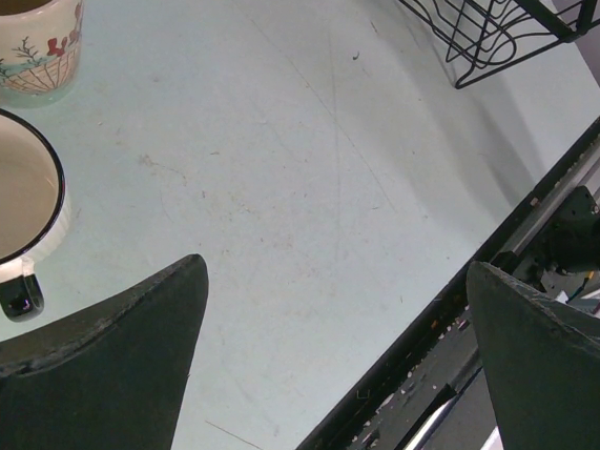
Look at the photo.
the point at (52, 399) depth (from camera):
7.5 centimetres
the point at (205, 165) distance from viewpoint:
38.9 centimetres
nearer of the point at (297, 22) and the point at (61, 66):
the point at (61, 66)
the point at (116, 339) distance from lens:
9.5 centimetres
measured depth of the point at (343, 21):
46.4 centimetres
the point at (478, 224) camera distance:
50.1 centimetres
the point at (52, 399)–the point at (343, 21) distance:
46.5 centimetres
